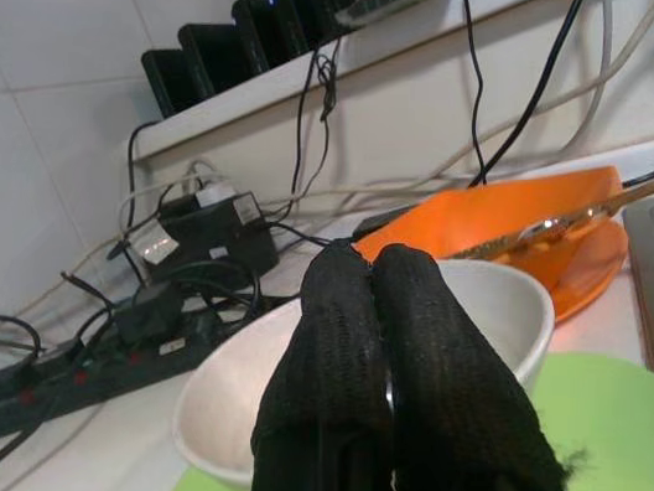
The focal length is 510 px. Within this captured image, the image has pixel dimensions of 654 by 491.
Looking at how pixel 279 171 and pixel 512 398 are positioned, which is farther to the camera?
pixel 279 171

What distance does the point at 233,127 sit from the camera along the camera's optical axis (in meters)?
0.699

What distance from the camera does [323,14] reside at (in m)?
0.617

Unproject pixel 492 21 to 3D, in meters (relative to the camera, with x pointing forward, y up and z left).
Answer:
(0.502, 0.229, -0.170)

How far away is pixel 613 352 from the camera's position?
0.861ft

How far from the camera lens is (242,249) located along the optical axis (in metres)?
0.635

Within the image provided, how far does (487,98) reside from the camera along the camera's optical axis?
1.757 ft

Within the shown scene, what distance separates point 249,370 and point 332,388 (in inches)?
7.26

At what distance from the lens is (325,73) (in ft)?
1.856

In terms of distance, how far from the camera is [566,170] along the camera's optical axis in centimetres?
51.5

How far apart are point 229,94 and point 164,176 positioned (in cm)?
21.2

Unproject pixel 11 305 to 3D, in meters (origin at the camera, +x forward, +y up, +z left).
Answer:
(0.611, -0.073, 0.384)

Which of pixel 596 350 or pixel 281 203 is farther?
pixel 281 203

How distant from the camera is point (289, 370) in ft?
0.215

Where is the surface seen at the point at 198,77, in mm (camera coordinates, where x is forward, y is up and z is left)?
(719, 243, 185)

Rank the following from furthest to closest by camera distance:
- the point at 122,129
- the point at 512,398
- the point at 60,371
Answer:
the point at 122,129 > the point at 60,371 > the point at 512,398

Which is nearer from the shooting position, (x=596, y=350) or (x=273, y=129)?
(x=596, y=350)

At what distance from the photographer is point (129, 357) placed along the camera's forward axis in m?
0.451

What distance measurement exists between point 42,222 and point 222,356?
54.2 cm

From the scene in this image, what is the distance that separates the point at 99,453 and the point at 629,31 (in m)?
0.582

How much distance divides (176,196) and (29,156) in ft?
0.639

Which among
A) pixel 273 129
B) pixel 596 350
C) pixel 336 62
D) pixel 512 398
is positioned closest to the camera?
pixel 512 398

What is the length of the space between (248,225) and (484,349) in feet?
1.980
